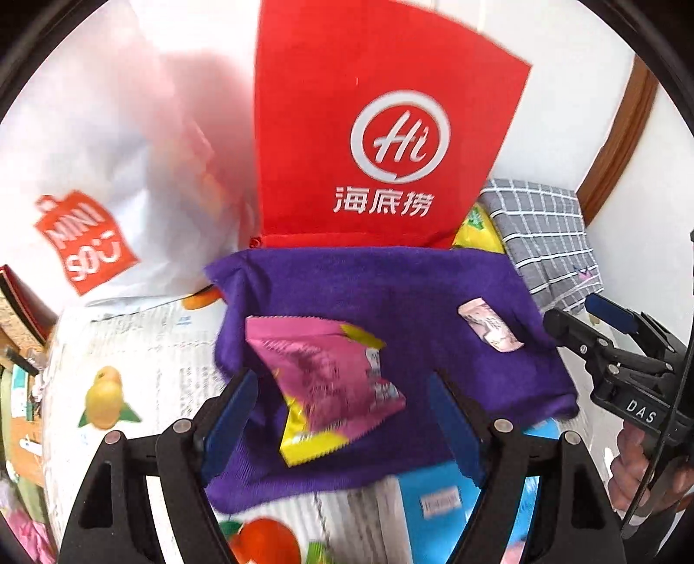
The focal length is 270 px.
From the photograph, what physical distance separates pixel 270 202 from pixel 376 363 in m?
0.156

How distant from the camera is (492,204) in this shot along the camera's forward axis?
1.033ft

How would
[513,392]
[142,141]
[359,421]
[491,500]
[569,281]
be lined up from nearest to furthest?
[491,500], [142,141], [359,421], [513,392], [569,281]

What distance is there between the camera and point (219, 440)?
70 millimetres

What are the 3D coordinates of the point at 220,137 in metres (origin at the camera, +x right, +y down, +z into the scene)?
(-0.133, -0.180, 0.231)

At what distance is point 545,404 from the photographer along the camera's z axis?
19.7 centimetres

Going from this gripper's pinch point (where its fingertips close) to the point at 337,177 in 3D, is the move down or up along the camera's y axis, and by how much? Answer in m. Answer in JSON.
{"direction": "up", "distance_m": 0.136}

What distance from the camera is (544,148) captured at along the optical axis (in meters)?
0.312

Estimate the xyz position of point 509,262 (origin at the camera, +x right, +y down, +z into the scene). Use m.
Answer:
(0.223, -0.052, 0.302)

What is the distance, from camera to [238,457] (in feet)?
0.459

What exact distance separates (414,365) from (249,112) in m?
0.307

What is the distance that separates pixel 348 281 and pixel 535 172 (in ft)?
1.397

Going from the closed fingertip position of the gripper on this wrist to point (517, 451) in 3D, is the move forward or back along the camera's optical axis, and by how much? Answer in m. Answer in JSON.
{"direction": "back", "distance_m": 0.075}

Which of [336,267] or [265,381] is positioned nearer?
[265,381]

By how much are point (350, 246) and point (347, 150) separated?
0.106m

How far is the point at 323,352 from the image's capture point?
164mm

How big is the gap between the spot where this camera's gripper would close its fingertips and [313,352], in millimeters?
39

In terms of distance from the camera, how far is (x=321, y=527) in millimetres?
146

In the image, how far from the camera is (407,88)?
0.142 m

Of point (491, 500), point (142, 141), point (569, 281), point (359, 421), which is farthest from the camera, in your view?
point (569, 281)

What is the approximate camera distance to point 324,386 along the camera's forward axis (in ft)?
0.523

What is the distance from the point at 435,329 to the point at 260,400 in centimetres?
18.1

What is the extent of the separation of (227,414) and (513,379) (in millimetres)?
279

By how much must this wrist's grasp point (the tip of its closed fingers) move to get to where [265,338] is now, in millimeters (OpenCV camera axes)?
(-50, -10, 39)

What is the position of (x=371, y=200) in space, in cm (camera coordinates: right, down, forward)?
(2.7, -9.2, 22.9)

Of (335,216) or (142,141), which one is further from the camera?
(335,216)
